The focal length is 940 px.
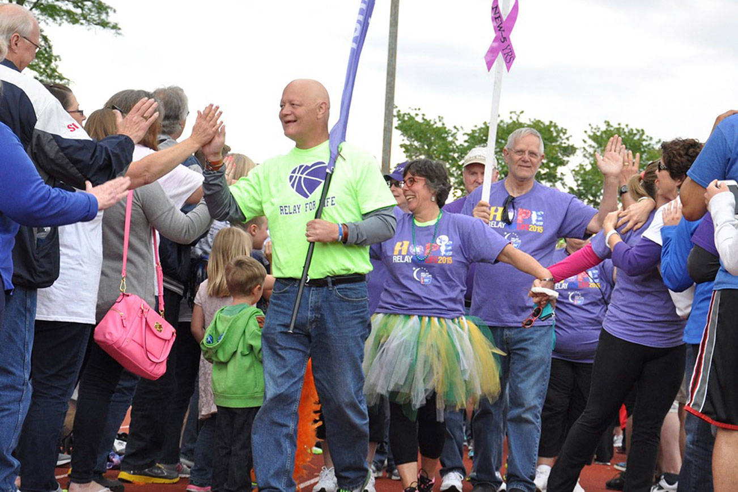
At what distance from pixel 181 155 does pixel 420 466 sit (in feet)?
11.9

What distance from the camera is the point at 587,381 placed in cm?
740

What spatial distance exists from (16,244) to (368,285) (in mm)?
3183

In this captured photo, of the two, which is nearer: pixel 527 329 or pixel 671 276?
pixel 671 276

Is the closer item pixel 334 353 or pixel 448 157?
pixel 334 353

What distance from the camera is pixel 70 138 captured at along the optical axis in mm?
4344

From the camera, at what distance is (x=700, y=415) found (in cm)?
416

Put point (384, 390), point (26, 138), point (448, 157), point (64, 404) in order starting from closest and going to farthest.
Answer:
point (26, 138)
point (64, 404)
point (384, 390)
point (448, 157)

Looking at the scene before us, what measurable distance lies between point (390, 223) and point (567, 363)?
2.81 meters

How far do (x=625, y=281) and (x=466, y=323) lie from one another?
107 centimetres

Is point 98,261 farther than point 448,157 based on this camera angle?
No

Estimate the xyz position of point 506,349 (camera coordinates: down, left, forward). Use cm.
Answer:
(71, -95, 649)

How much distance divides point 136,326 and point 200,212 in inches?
34.9

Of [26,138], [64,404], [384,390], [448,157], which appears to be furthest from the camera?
[448,157]

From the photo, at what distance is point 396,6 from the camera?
1825cm

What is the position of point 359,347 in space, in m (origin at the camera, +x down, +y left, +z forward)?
(0.57, 0.06, 5.31)

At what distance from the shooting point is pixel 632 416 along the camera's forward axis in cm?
566

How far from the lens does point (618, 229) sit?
6.03 m

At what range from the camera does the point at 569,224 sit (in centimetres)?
663

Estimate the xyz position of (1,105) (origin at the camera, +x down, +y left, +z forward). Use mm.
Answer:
(-573, 1500, 3855)

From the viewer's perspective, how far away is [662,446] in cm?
737

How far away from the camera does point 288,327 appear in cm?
521

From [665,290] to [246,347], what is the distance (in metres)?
2.56
